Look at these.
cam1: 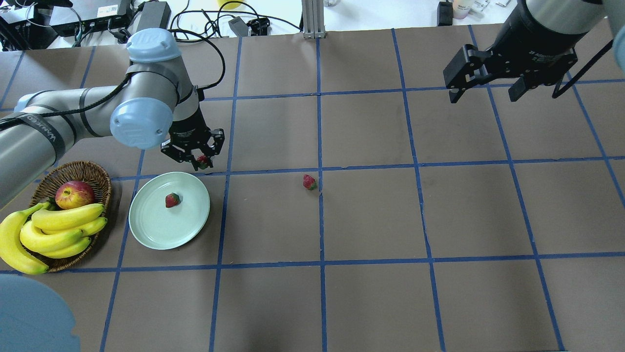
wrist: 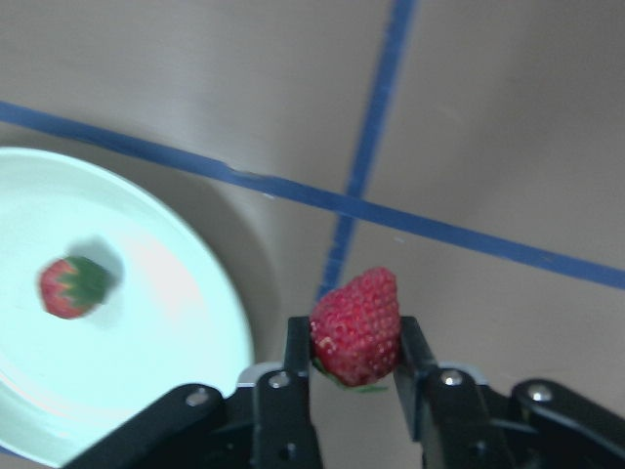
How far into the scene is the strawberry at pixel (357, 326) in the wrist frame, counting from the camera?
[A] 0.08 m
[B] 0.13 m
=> B
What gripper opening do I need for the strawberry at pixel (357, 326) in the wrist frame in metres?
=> 0.03 m
